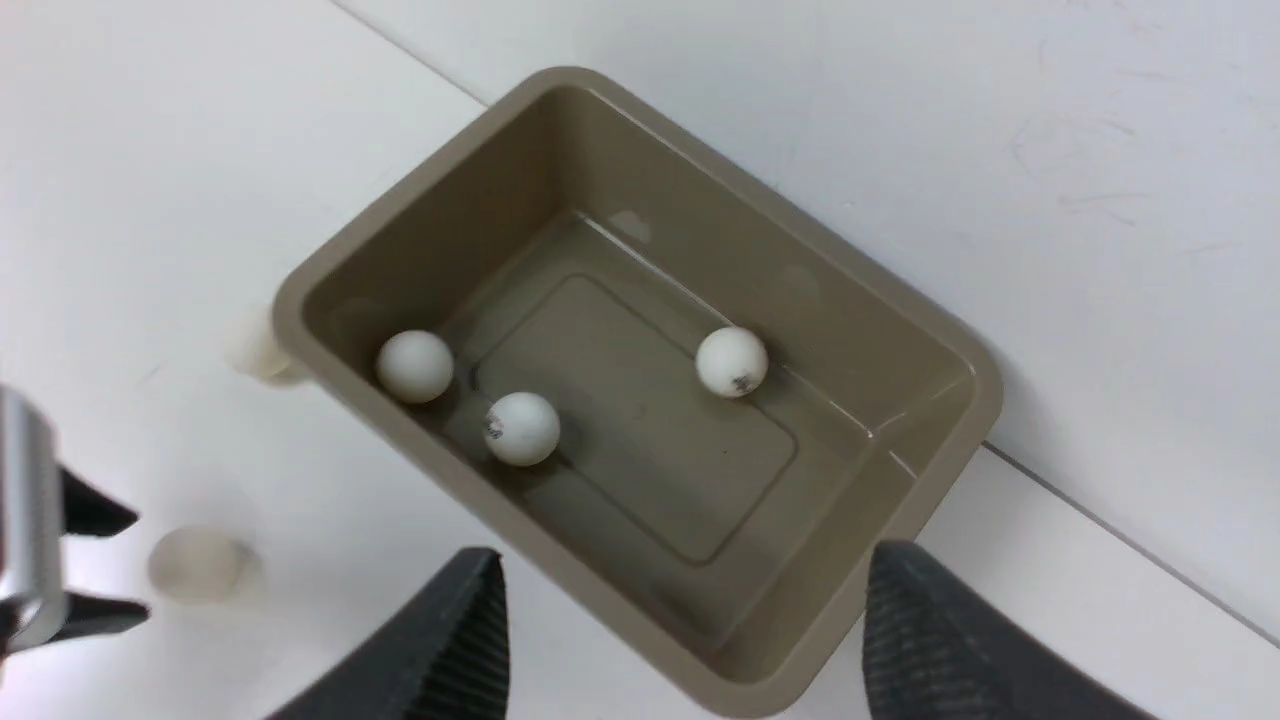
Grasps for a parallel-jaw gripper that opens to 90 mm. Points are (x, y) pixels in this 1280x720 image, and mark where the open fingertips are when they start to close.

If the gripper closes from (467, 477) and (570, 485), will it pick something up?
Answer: No

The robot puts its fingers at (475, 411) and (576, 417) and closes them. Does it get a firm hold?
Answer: Yes

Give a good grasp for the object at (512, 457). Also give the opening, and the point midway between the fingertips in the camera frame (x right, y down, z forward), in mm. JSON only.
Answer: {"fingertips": [[477, 400], [572, 475]], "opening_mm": 68, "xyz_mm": [-74, 34, 497]}

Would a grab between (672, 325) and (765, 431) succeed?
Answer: Yes

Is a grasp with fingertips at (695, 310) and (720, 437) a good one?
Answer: No

